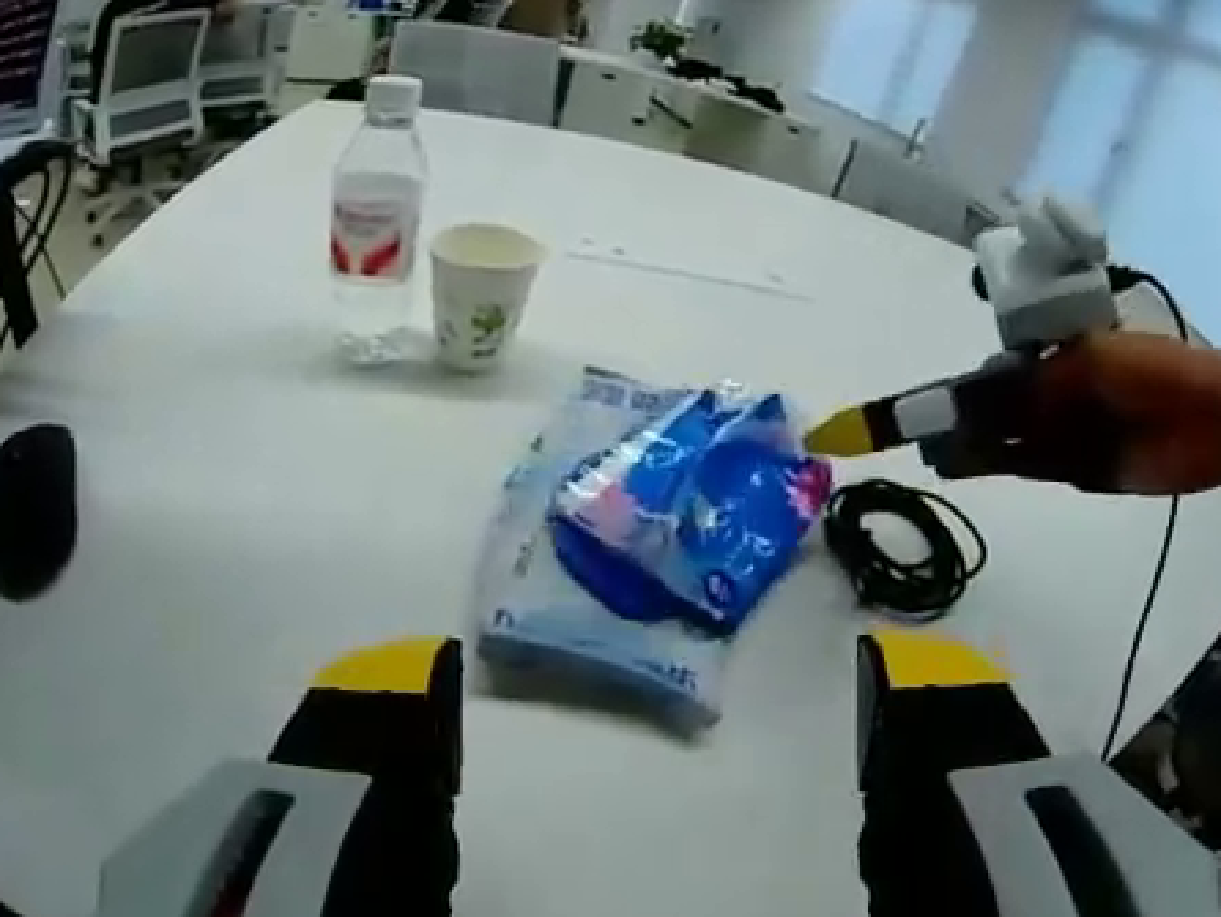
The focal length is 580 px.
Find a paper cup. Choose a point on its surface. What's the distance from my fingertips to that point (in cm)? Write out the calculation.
Where the fingertips would meet: at (650, 612), depth ~ 12.4 cm
Paper cup: at (474, 283), depth ~ 31.5 cm
Ahead = object depth - fingertip depth = 31.5 - 12.4 = 19.1 cm
Right of the fingertips ~ -10.4 cm
Down from the fingertips ~ -11.1 cm
Straight-line distance = sqrt(ahead**2 + right**2 + down**2) = sqrt(19.1**2 + (-10.4)**2 + (-11.1)**2) = 24.4 cm
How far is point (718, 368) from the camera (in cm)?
46.0
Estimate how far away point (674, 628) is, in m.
0.24
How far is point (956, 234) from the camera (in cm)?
161.4
